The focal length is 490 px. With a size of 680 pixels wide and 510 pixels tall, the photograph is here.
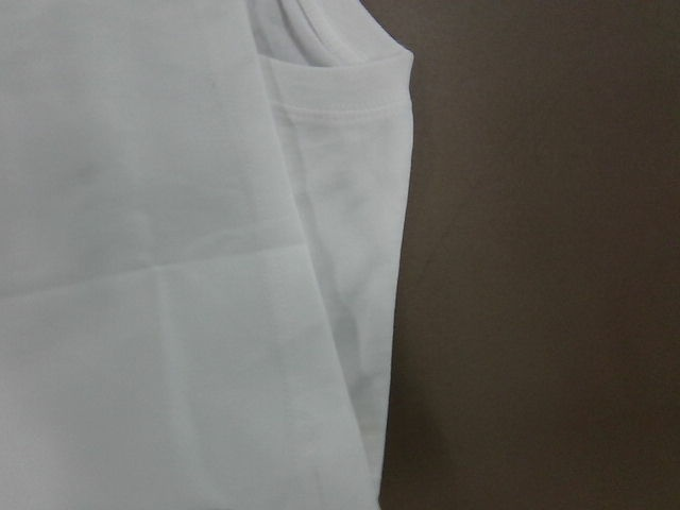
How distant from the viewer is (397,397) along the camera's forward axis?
20.5 centimetres

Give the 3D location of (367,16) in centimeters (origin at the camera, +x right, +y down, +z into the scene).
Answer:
(1.2, -11.3, 23.3)

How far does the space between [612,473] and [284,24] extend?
24.5 centimetres

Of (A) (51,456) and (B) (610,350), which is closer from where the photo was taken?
(A) (51,456)

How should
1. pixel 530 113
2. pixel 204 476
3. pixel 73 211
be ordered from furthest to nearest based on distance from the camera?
pixel 530 113
pixel 73 211
pixel 204 476

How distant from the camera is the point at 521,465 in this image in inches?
7.97

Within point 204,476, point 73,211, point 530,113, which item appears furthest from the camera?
point 530,113

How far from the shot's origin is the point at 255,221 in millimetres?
213

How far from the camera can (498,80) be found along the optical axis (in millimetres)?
233

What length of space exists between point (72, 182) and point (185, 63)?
73 millimetres

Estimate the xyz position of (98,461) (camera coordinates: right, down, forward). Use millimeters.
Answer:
(-94, 81, 190)

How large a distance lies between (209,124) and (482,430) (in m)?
0.18

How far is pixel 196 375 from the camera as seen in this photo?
0.20 metres

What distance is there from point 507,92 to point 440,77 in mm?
33

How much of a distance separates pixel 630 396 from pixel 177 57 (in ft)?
0.82

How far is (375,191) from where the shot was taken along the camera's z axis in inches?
8.66

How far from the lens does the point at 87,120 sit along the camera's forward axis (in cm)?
21.8

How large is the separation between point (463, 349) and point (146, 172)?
0.16 metres

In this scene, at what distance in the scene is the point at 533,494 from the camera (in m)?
0.20

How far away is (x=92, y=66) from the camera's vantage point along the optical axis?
0.730 ft

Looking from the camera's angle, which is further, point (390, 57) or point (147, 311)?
point (390, 57)

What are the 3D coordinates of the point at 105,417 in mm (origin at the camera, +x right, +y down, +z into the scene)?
(-93, 65, 194)

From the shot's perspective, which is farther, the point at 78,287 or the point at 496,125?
the point at 496,125
